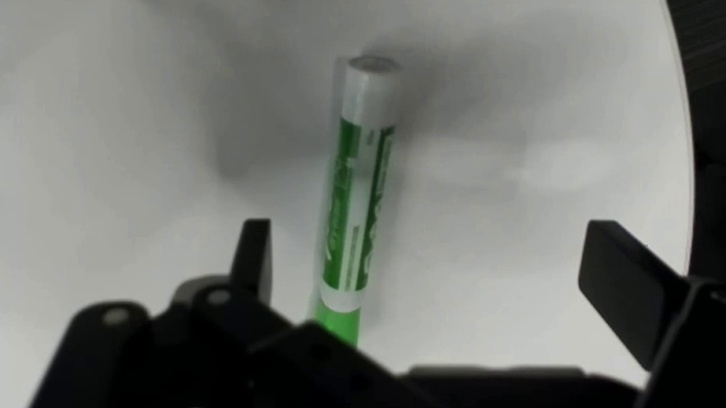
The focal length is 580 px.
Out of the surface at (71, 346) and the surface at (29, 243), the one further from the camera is the surface at (29, 243).
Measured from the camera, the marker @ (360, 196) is 0.183 metres away.
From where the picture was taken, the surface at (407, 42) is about 0.182 metres away.
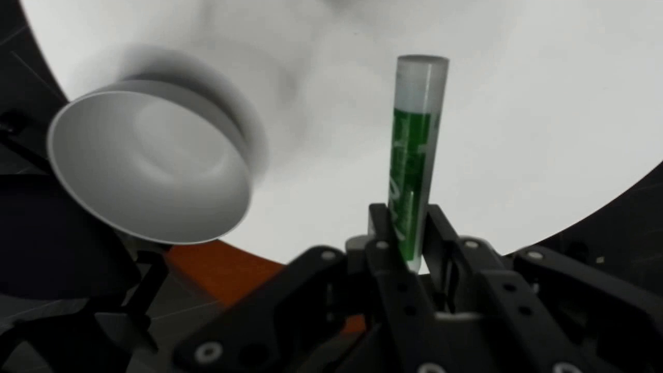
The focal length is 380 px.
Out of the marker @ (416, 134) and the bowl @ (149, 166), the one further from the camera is the bowl.
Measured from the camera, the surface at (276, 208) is 0.448 metres away.
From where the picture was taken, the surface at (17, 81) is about 1.193 metres away.
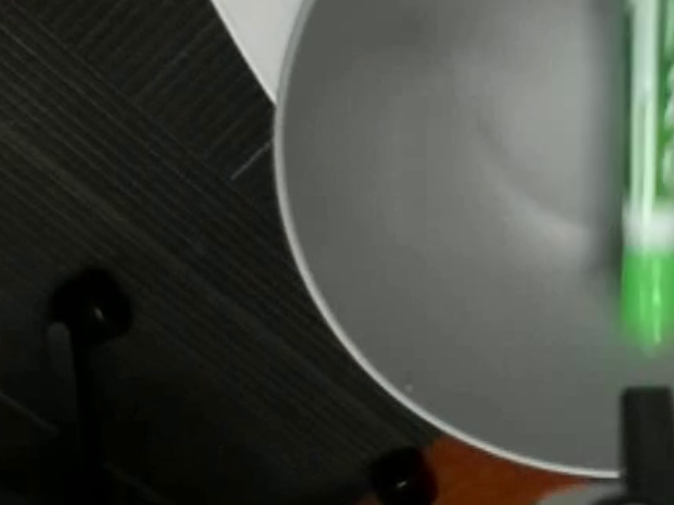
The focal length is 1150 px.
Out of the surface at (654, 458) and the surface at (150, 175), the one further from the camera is the surface at (150, 175).
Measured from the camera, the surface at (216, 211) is 1.222 metres away.
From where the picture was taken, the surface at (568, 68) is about 0.313 metres away.
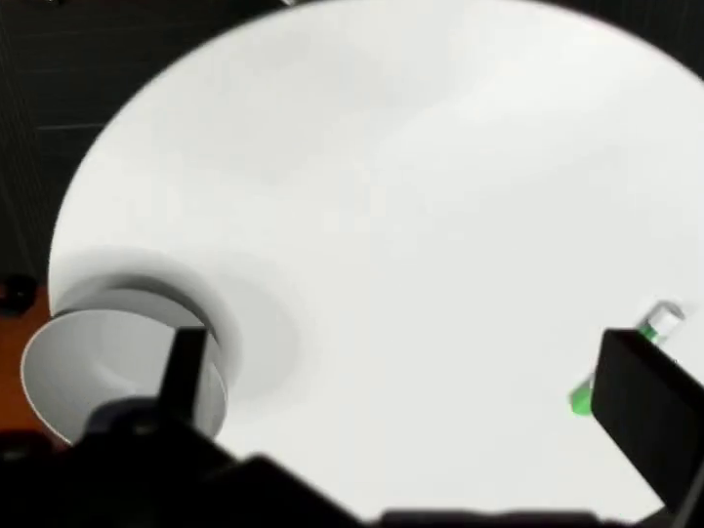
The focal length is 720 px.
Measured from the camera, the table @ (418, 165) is 0.518 metres away.
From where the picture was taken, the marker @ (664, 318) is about 0.576 metres away.
